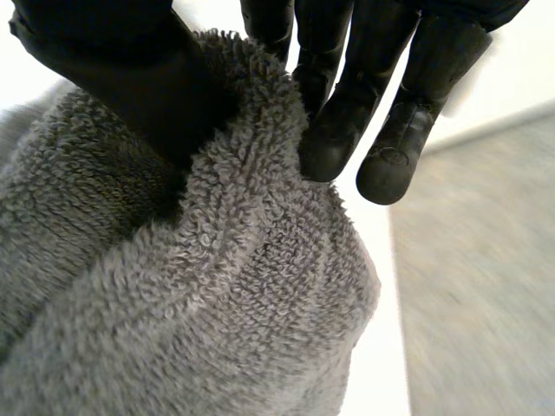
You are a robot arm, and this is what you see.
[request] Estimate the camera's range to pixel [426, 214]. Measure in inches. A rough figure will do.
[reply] 28 inches or so.
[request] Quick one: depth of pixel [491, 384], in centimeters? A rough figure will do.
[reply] It's about 50 centimeters away.
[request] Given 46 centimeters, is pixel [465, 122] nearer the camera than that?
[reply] nope
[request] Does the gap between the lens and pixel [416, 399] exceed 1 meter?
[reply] nope
